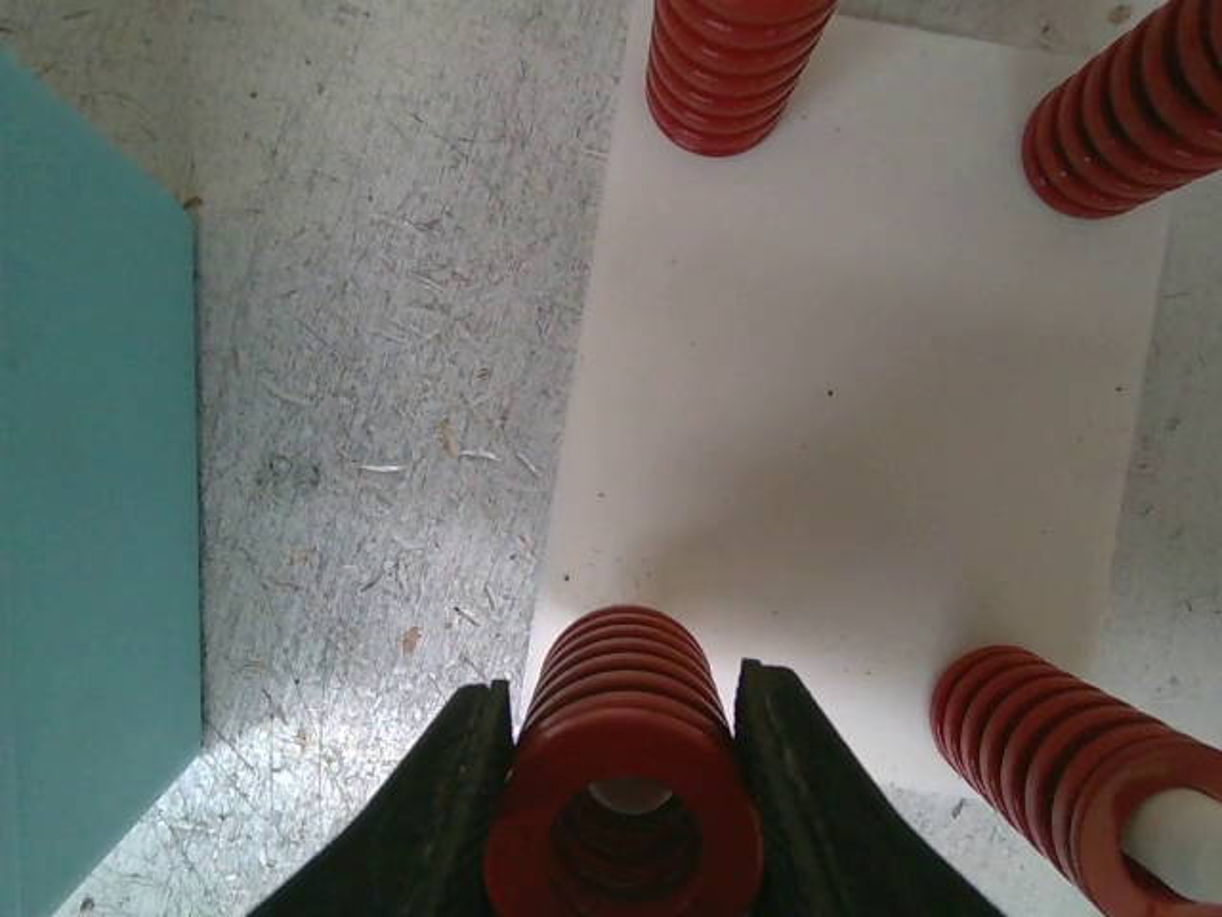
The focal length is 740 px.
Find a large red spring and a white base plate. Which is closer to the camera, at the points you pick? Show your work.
Large red spring: pixel (621, 791), depth ~ 10.0 cm
White base plate: pixel (860, 423), depth ~ 16.8 cm
Comparison: 10.0 < 16.8
Closer to the camera: large red spring
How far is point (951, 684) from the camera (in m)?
0.16
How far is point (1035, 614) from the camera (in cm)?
16.9
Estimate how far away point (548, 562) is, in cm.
16.7
